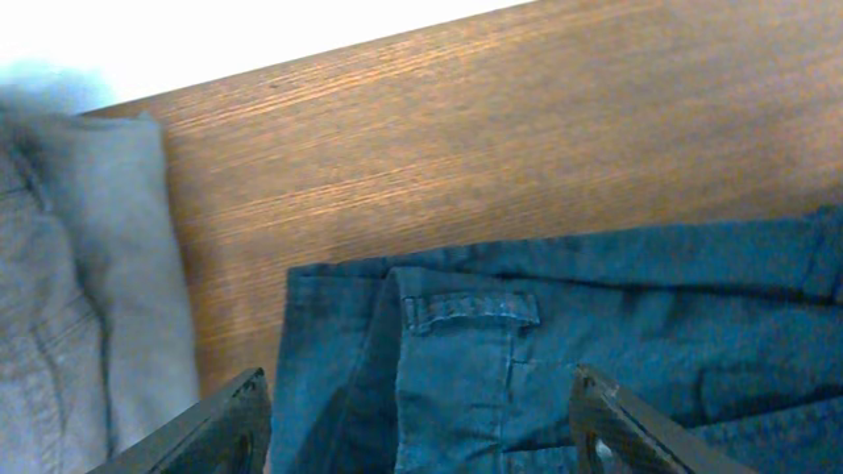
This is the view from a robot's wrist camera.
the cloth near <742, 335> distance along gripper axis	8 cm
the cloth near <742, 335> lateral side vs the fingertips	Right
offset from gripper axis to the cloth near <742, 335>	14 cm right, 5 cm down
